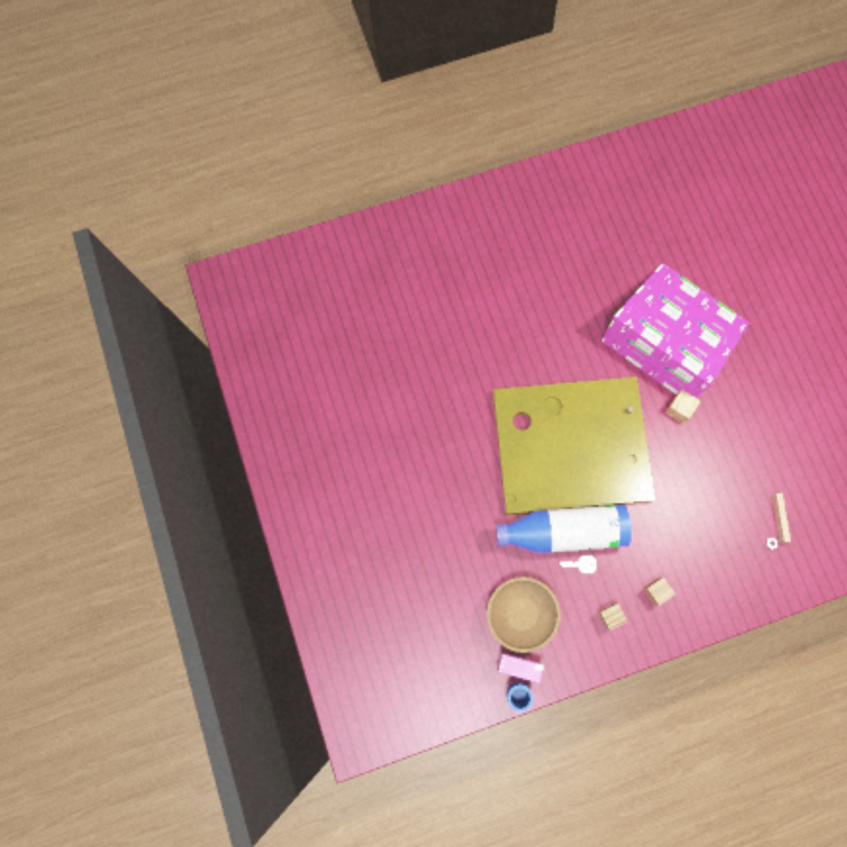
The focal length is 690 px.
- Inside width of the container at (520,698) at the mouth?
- Approx. 2.4 centimeters
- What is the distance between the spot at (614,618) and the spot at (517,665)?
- Approx. 14.0 centimeters
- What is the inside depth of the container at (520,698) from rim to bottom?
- Approx. 3.8 centimeters
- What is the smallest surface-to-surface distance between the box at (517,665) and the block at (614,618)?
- Approx. 9.7 centimeters
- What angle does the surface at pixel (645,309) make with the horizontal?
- Approx. 29 deg
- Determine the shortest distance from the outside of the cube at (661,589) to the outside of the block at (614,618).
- Approx. 4.3 centimeters
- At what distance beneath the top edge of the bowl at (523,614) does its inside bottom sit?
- Approx. 2.6 centimeters
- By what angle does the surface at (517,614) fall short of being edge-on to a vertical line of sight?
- Approx. 89 deg
